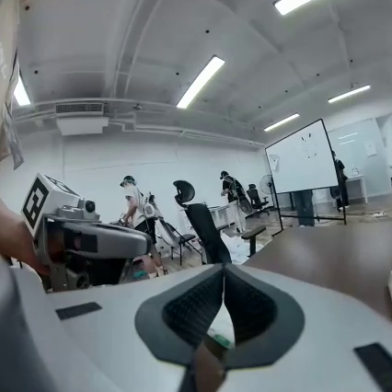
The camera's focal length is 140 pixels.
1. Depth to the spot at (114, 249), please.
1) 0.14 m
2) 0.07 m
1
2. What's the as-the-crow-flies distance from the spot at (151, 84) to the spot at (316, 107)?
1) 2.49 m
2) 5.02 m
2
3. For this image, determine the depth of the spot at (151, 84).
1) 0.42 m
2) 2.55 m
3) 1.40 m
4) 0.76 m
2
4. Find the depth of the spot at (138, 147).
1) 3.24 m
2) 5.29 m
3) 8.64 m
1
